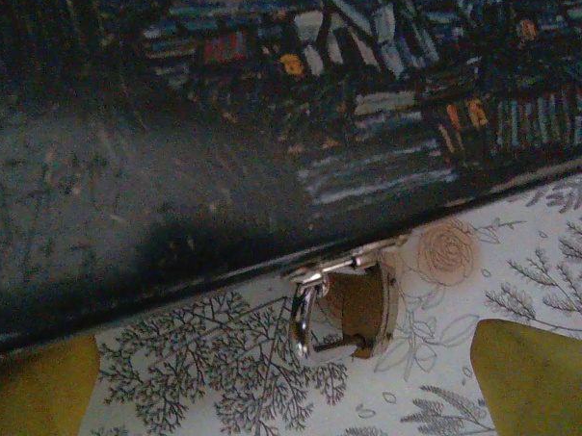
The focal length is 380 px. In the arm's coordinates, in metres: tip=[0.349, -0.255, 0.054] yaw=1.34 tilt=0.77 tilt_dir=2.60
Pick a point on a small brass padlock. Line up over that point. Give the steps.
Small brass padlock: at (346, 306)
Where the gripper would land: (254, 334)
Offset right in the picture ≈ 0.034 m
Offset up in the picture ≈ 0.009 m
Picture right, in the arm's axes = (cos(yaw), sin(yaw)) = (cos(1.34), sin(1.34)) = (0.229, 0.973)
Picture up, in the arm's axes = (-sin(yaw), cos(yaw)) = (-0.973, 0.229)
Move = offset right × picture right + offset up × picture up = 0.034 × (0.229, 0.973) + 0.009 × (-0.973, 0.229) = (-0.001, 0.035) m
New position = tip + move = (0.349, -0.255) + (-0.001, 0.035) = (0.348, -0.220) m
Distance to move = √((-0.001)² + 0.035²) = 0.035 m
Already lined up (within 0.02 m)? 0.035 ≥ 0.02, so no
